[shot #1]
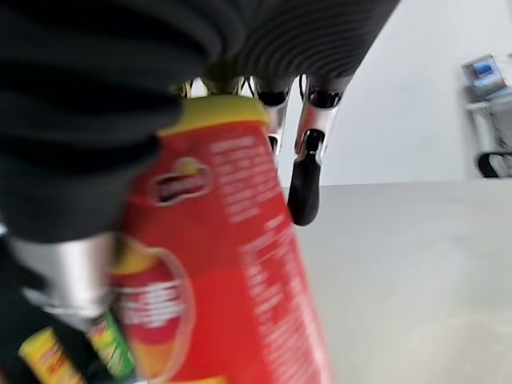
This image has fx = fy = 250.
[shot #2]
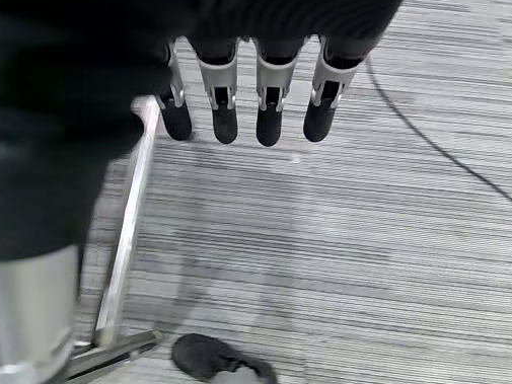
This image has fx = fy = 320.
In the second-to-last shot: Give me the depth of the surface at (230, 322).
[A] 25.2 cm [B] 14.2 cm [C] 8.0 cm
C
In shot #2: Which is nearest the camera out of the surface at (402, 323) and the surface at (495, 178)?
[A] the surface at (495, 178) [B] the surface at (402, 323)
B
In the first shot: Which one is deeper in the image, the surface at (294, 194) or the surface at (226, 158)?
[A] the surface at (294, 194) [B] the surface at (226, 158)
A
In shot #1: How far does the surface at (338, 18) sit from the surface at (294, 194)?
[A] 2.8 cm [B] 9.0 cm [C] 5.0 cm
B
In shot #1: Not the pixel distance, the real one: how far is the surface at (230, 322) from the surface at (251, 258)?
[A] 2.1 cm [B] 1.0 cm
A
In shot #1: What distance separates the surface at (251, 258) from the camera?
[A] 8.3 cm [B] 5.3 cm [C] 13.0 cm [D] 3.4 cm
A
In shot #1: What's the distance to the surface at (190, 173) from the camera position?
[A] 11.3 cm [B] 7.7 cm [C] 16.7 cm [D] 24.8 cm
B
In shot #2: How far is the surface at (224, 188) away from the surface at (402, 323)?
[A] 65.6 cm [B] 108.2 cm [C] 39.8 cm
C
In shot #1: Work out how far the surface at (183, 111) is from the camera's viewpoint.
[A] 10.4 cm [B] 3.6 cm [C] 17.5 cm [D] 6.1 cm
D
